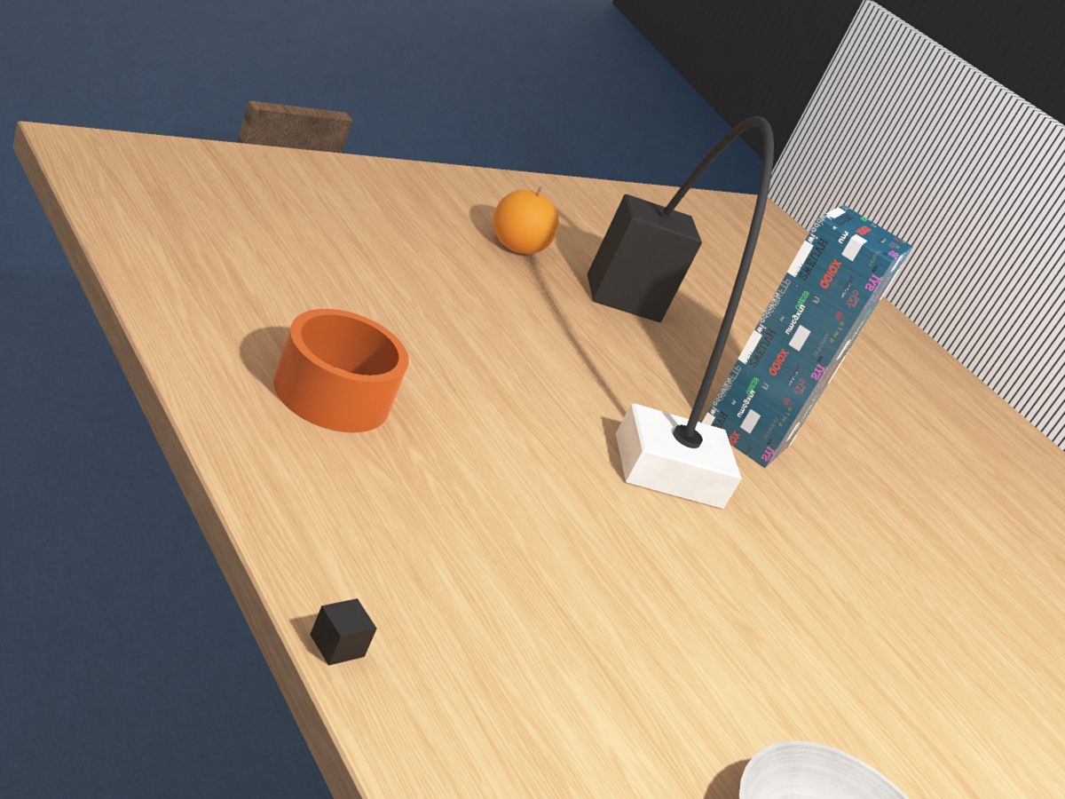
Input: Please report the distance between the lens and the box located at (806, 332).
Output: 1.055 metres
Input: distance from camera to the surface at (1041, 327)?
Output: 1.418 metres
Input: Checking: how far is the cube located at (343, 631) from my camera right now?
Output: 0.721 metres
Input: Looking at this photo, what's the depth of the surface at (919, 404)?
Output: 1.355 metres
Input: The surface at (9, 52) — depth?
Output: 3.148 metres
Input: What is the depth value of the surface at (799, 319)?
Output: 1.055 metres
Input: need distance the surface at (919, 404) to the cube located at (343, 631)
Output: 0.838 metres
